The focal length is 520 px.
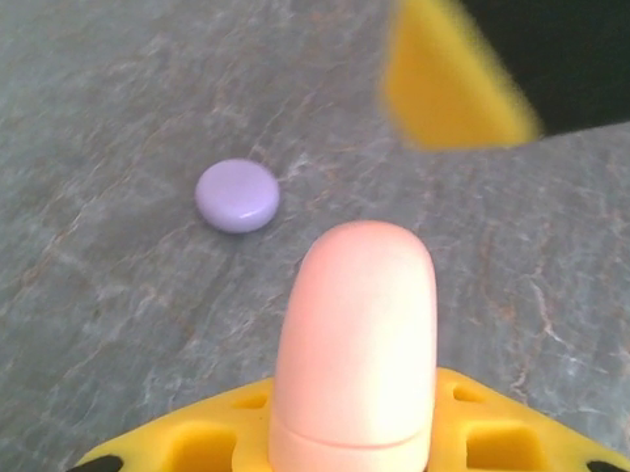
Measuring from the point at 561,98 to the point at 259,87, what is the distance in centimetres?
33.6

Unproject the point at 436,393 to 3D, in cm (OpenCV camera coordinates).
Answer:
(1.8, 2.3, 7.4)

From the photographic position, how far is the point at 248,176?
31.2 cm

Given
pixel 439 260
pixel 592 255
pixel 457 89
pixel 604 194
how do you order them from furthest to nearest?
pixel 604 194
pixel 592 255
pixel 439 260
pixel 457 89

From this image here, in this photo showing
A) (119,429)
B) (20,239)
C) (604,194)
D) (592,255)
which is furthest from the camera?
(604,194)

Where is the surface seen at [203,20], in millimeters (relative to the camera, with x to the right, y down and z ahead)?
(-92, -179, 425)

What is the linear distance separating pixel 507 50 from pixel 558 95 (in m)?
0.010

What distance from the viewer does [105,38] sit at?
0.391 metres

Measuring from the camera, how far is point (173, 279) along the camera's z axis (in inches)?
11.32

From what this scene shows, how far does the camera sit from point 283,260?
306 millimetres

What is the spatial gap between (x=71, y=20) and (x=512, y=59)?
0.411 metres

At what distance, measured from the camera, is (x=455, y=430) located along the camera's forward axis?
66 millimetres

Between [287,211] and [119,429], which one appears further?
[287,211]

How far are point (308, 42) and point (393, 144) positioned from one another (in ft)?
0.421

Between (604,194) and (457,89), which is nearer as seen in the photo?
(457,89)

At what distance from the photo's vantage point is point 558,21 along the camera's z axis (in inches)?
2.80

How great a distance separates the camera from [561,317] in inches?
12.39

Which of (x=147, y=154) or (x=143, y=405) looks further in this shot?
(x=147, y=154)

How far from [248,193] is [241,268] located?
4.4 cm

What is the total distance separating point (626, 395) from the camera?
11.49 inches

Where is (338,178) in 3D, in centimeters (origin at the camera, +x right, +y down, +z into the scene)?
(1.6, -3.9, 34.9)

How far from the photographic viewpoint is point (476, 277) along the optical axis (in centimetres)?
32.2
